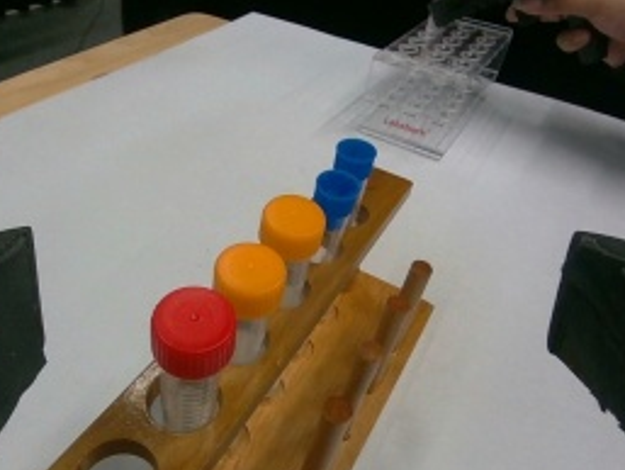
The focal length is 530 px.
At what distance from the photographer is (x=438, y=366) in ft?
0.971

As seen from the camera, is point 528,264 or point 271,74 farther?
point 271,74

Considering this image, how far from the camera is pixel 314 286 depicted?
205 millimetres

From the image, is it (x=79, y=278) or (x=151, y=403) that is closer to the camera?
(x=151, y=403)

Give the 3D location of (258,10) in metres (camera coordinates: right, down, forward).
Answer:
(-0.131, -0.541, 1.262)

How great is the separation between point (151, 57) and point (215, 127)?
166 mm

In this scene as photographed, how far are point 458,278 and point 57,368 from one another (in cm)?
24.6

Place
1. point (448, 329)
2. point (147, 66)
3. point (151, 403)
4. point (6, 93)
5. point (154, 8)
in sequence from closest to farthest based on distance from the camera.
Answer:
point (151, 403) < point (448, 329) < point (6, 93) < point (147, 66) < point (154, 8)

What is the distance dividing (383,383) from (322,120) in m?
0.292

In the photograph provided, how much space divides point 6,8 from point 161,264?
2.352 m

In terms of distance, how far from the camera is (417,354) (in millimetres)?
299

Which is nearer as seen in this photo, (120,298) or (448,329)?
(120,298)

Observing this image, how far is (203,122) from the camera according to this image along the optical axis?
0.461 metres

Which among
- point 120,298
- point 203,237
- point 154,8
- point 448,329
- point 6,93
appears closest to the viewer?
point 120,298

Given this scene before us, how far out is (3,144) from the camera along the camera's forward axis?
0.391 metres

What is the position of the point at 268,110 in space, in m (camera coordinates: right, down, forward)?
(-0.042, -0.117, 0.496)

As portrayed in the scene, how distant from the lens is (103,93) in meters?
0.478

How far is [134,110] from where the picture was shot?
1.515ft

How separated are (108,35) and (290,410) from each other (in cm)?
226.8

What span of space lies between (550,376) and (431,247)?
0.109 metres

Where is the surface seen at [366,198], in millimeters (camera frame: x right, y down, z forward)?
(24, -17, 257)

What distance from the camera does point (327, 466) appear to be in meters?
0.193

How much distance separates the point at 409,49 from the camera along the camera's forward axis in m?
0.463
